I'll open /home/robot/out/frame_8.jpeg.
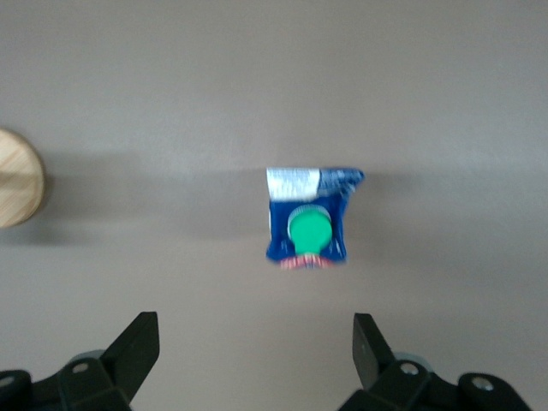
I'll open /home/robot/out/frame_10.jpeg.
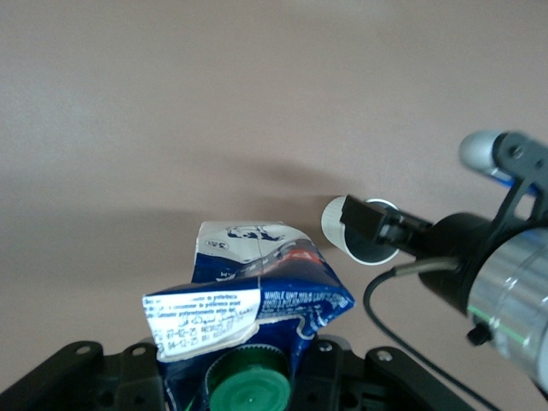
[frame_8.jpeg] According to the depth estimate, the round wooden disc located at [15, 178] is 16.7 inches from the camera.
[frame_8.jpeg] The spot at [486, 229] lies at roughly 16.9 inches from the camera.
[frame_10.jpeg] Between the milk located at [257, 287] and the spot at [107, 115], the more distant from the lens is the spot at [107, 115].
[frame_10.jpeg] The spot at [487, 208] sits 20.7 inches from the camera.
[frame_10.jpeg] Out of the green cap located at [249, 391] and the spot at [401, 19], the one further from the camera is the spot at [401, 19].
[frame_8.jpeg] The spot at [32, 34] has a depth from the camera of 16.2 inches.
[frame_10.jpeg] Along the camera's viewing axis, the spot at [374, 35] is 18.3 inches out.
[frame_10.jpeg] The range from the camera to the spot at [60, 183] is 16.6 inches.
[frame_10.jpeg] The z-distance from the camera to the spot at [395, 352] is 4.4 inches.
